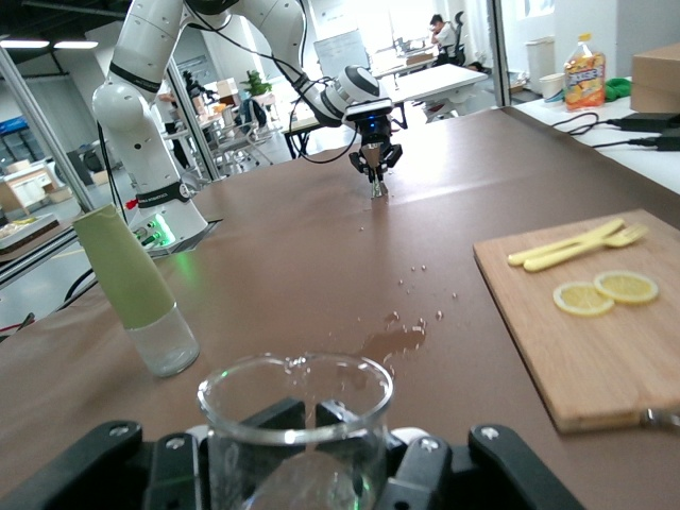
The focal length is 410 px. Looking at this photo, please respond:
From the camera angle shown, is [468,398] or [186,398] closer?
[468,398]

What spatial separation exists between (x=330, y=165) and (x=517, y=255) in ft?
3.12

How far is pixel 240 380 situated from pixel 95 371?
1.945 ft

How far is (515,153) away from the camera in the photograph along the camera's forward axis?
0.99 metres

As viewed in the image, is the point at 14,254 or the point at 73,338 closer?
the point at 73,338

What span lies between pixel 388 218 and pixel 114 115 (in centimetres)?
61.1

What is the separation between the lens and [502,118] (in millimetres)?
1327

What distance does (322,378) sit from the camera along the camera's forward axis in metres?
0.16

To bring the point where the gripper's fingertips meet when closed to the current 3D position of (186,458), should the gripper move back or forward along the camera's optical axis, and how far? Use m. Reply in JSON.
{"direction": "back", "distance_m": 0.060}

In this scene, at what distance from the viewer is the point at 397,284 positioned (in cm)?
60.6

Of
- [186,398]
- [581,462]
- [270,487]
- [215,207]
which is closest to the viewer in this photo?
[270,487]

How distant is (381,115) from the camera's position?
37.24 inches

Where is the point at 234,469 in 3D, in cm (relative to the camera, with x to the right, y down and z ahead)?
(-2.5, 5.0, 9.5)

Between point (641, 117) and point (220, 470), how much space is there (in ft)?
3.70

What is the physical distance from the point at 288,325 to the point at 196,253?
476 millimetres

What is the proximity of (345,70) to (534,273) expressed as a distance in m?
0.74

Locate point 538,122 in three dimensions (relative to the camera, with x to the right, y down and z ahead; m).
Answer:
(0.561, -0.385, 1.172)

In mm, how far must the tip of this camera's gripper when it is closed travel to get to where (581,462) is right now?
260

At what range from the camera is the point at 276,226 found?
0.98 metres

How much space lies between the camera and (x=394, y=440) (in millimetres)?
119

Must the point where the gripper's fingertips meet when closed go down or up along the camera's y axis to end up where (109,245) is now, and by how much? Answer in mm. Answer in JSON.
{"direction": "up", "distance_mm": 73}

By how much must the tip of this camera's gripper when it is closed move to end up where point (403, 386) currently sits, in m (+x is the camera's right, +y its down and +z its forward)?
(0.074, 0.075, 0.264)

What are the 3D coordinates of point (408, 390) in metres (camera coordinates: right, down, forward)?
(0.067, 0.137, 0.420)

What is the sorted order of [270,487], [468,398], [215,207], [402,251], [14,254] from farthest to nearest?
[14,254] > [215,207] > [402,251] > [468,398] > [270,487]

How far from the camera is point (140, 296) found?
0.51m

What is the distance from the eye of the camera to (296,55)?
97.7cm
